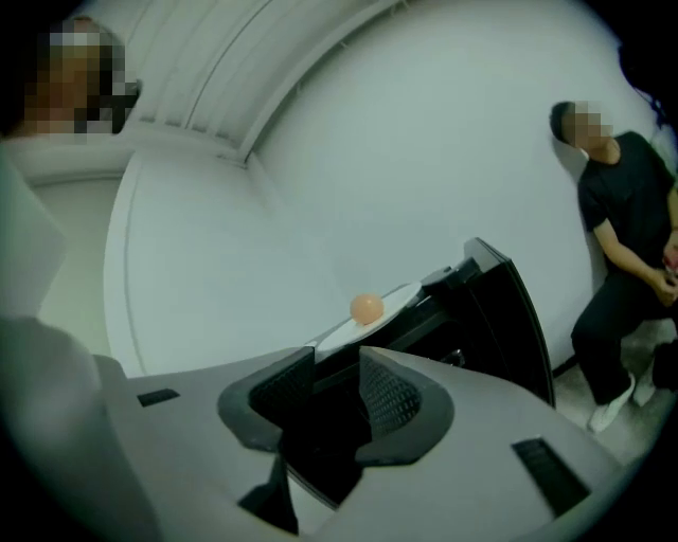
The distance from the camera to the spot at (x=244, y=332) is 0.601 m.
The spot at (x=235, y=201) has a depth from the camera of 1.002 m.
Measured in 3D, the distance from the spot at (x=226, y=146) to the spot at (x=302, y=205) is 1.108 m.
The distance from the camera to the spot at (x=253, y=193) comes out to 1.203 m.
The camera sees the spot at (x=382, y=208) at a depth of 0.800 m.
